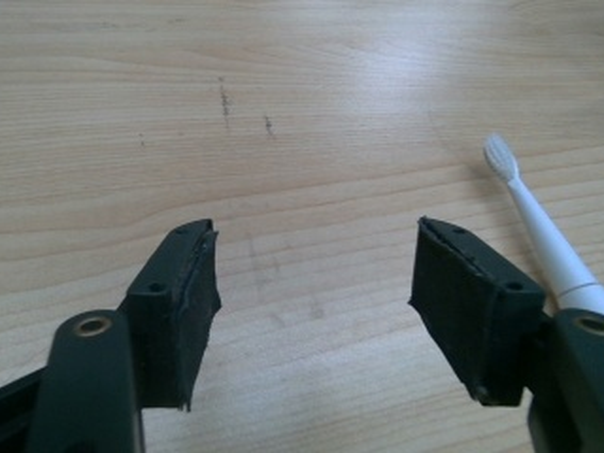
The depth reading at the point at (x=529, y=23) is 310 millimeters.
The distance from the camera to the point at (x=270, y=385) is 148 millimeters.
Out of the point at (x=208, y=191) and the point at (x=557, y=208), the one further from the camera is the point at (x=557, y=208).
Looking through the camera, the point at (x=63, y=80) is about 207 millimeters away.
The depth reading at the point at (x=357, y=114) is 230 millimeters.
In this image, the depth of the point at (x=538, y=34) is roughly 304 millimeters.
